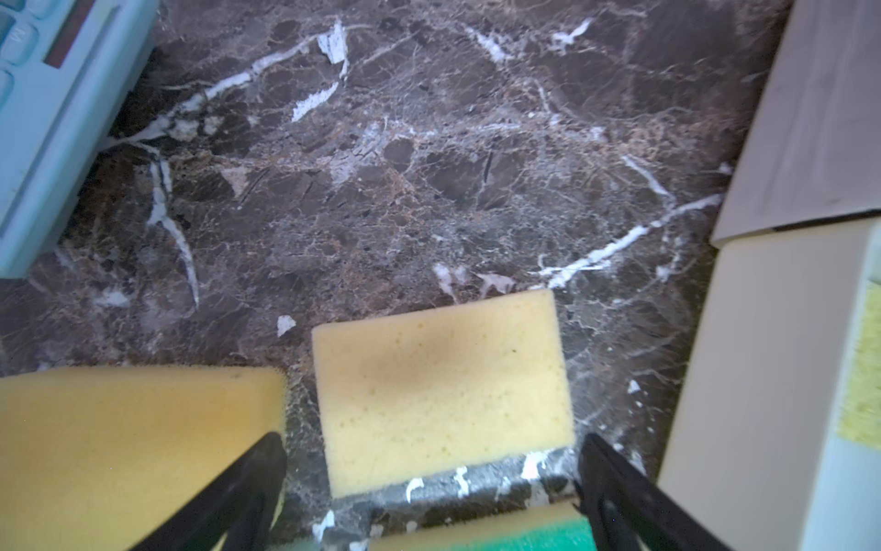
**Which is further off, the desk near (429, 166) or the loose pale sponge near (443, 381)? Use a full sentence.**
Of the desk near (429, 166) and the loose pale sponge near (443, 381), the one sitting further away is the desk.

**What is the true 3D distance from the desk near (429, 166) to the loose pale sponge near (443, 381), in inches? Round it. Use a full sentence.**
Measured point to point, the desk near (429, 166) and the loose pale sponge near (443, 381) are 4 in apart.

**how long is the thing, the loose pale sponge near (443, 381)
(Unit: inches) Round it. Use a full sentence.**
The longest side of the loose pale sponge near (443, 381) is approximately 4 in.

